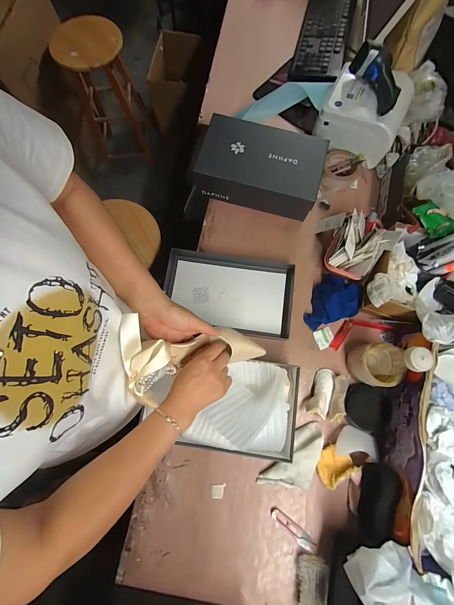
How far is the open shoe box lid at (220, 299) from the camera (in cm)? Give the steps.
Endpoints: (162, 287), (292, 304)
Physical size ≈ 31.9 cm
Apparent size = √((292 - 162)² + (304 - 287)²) = 131 px
Focal length ≈ 270 px
Depth = focal length × physical size / apparent size = 270 × 31.9 / 131 = 65.7 cm
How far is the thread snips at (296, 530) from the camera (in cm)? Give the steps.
Endpoints: (272, 507), (315, 553)
Physical size ≈ 12.8 cm
Apparent size = √((315 - 272)² + (553 - 507)²) = 63 px
Depth = focal length × physical size / apparent size = 270 × 12.8 / 63 = 54.9 cm
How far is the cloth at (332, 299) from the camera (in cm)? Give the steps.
Endpoints: (304, 313), (357, 313)
Physical size ≈ 12.4 cm
Apparent size = 357 - 304 = 53 px
Depth = focal length × physical size / apparent size = 270 × 12.4 / 53 = 63.2 cm
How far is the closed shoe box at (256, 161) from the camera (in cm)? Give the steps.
Endpoints: (194, 163), (318, 191)
Physical size ≈ 32.4 cm
Apparent size = √((318 - 194)² + (191 - 163)²) = 127 px
Depth = focal length × physical size / apparent size = 270 × 32.4 / 127 = 68.9 cm
